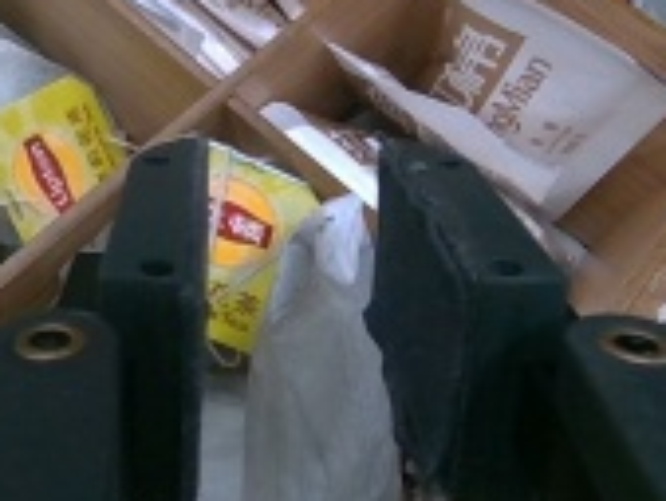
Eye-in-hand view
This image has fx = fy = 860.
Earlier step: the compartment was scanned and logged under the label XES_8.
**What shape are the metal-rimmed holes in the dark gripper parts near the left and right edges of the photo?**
The metal-rimmed holes are round.

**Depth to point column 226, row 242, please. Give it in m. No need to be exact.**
0.13

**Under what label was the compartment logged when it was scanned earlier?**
The compartment was logged under the label XES_8.

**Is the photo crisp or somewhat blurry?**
Somewhat blurry

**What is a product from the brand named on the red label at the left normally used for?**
It is a Lipton tea bag, normally used for brewing a cup of tea.

